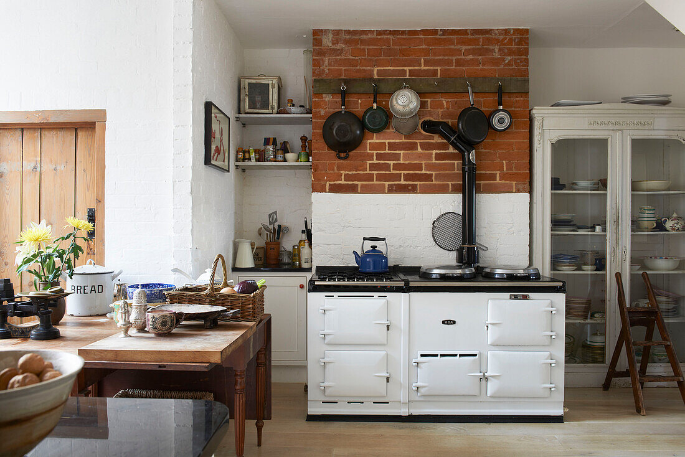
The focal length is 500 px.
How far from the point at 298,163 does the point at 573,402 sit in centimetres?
258

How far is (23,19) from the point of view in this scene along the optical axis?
10.3ft

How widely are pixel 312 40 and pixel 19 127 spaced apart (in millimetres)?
2049

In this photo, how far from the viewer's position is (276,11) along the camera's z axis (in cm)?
337

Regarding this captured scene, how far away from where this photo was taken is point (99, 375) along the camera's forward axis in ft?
7.22

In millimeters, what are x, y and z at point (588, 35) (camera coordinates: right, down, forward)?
(1873, -1474, 3775)

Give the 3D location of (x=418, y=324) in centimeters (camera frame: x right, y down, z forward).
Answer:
(47, 59, 305)

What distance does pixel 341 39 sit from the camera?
362cm

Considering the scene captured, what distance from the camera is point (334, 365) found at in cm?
304

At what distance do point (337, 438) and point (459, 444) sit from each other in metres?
0.68

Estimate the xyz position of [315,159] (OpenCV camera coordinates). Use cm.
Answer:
(-20, -51, 363)

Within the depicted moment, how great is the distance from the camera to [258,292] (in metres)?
2.44

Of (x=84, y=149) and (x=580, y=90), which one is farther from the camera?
(x=580, y=90)

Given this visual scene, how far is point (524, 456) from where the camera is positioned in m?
2.59

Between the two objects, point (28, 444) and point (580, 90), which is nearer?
point (28, 444)

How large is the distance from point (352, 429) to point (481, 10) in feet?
9.31

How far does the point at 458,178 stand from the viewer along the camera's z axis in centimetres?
361

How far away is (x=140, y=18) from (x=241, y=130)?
1.18 m

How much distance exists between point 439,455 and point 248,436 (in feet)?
3.51

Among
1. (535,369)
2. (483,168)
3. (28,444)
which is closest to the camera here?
(28,444)

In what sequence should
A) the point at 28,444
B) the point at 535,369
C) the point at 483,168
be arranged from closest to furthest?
the point at 28,444 < the point at 535,369 < the point at 483,168

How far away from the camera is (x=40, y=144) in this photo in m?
3.19

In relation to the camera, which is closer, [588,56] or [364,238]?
[364,238]
